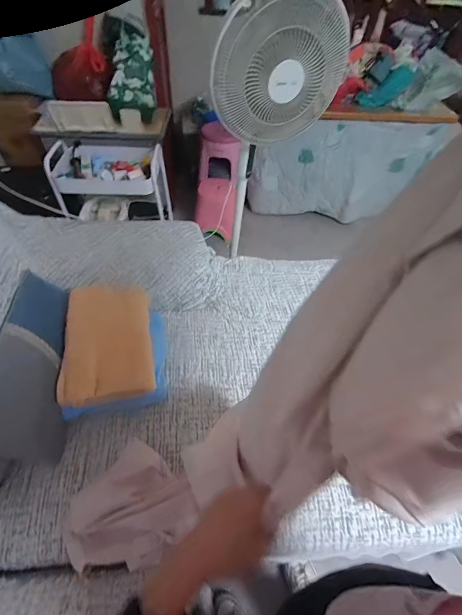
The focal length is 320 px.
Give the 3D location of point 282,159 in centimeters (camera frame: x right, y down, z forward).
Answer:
(35.4, -102.1, 218.5)

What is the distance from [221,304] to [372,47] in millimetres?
1885

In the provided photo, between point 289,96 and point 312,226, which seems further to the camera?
point 312,226

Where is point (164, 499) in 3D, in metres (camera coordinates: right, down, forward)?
(-0.172, 0.500, 0.829)

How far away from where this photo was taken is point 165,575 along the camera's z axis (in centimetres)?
28.0

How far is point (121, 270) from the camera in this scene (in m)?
1.256

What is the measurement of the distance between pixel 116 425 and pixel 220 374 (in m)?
0.358

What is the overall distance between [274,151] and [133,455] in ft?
6.624

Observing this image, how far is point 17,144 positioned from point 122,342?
4.665ft

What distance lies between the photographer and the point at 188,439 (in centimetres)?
93.0

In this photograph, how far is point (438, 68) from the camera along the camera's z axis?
186.3 centimetres

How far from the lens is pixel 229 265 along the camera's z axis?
140.0cm

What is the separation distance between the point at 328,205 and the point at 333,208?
0.042 meters

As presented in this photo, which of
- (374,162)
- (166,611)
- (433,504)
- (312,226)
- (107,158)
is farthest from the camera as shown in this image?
(312,226)

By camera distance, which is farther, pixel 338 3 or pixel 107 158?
pixel 107 158

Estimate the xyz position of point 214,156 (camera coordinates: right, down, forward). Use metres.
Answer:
(-0.117, -1.050, 2.210)

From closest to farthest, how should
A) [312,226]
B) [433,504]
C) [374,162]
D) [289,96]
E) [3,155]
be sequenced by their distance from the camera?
[433,504], [289,96], [3,155], [374,162], [312,226]

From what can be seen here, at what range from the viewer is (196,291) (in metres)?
1.274

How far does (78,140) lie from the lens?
1.433m

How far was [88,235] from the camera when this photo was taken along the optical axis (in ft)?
4.406

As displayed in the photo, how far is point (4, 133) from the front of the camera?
1.619 meters

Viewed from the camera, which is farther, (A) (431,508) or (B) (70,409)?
(B) (70,409)

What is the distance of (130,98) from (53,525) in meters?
1.632
